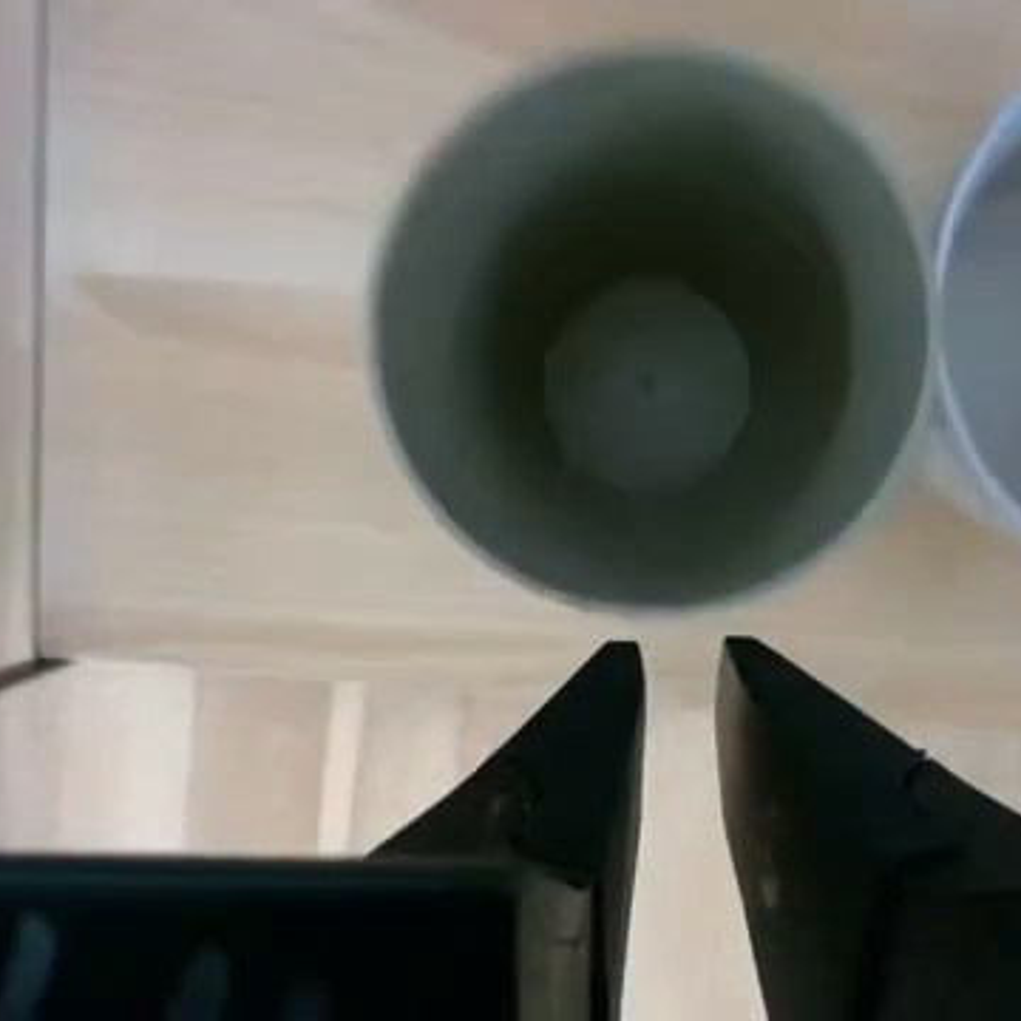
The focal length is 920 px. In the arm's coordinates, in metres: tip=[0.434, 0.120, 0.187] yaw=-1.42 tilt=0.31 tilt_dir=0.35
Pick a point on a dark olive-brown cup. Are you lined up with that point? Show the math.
Dark olive-brown cup: at (648, 324)
Where the gripper would land: (672, 567)
Offset right in the picture ~ -0.006 m
Offset up in the picture ~ 0.065 m
Picture right, in the arm's axes = (cos(yaw), sin(yaw)) = (cos(-1.42), sin(-1.42)) = (0.150, -0.989)
Picture up, in the arm's axes = (-sin(yaw), cos(yaw)) = (0.989, 0.150)
Move = offset right * picture right + offset up * picture up = -0.006 * (0.150, -0.989) + 0.065 * (0.989, 0.150) = (0.063, 0.016) m
Target = tip + move = (0.434, 0.120) + (0.063, 0.016) = (0.497, 0.136) m
Length of the move = sqrt(0.063**2 + 0.016**2) = 0.065 m
Lined up (within 0.02 m)? 0.065 >= 0.02, so no
